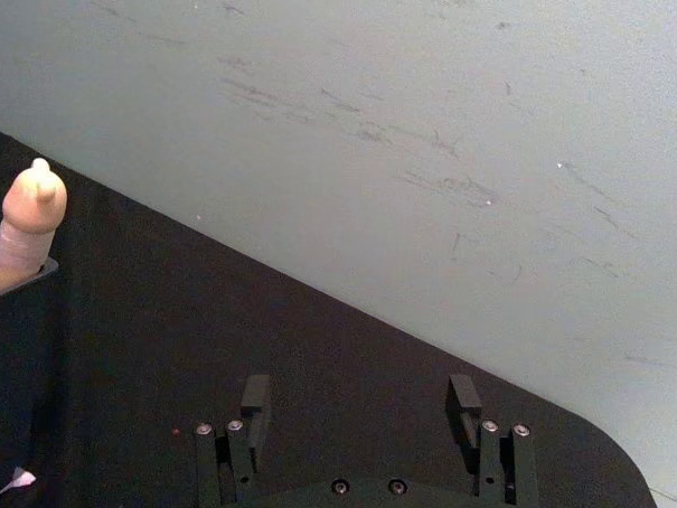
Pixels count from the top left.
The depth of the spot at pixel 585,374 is 414 mm.
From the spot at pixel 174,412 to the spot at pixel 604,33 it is 399 mm.
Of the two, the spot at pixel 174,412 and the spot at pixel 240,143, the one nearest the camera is the spot at pixel 174,412.
